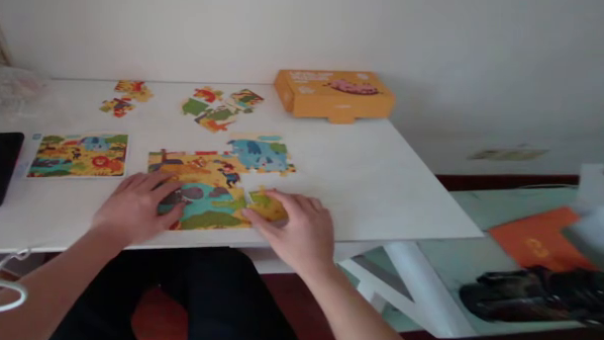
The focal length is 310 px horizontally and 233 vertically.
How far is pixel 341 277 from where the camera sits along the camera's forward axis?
483 millimetres

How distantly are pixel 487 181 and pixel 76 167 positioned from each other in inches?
68.02

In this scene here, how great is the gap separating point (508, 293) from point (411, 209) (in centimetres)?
41.0

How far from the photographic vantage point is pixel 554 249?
95.3 cm

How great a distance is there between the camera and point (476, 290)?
0.922 m

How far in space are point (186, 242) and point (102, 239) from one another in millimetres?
116

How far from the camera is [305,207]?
517 mm

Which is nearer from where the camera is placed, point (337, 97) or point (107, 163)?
point (107, 163)

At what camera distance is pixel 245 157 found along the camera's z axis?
0.589 meters

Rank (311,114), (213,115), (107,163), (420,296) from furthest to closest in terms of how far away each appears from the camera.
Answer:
(420,296) → (311,114) → (213,115) → (107,163)

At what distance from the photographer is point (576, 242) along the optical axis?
902 millimetres

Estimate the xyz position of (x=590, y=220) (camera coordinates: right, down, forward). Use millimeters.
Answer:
(512, 99, 869)

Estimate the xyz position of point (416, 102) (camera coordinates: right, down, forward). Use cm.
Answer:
(38.5, -32.0, 124.8)

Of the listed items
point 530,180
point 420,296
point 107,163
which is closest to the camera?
point 107,163

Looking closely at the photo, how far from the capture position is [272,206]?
54.2cm

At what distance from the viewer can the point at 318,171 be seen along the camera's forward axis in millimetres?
618

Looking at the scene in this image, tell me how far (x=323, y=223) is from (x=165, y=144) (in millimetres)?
301

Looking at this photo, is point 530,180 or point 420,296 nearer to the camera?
point 420,296

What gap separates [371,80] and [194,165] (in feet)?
1.605

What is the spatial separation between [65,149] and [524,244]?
39.91 inches

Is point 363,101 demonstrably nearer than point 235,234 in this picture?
No

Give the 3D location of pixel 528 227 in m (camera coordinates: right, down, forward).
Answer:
(0.496, 0.151, 1.039)

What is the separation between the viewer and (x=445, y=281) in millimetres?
909
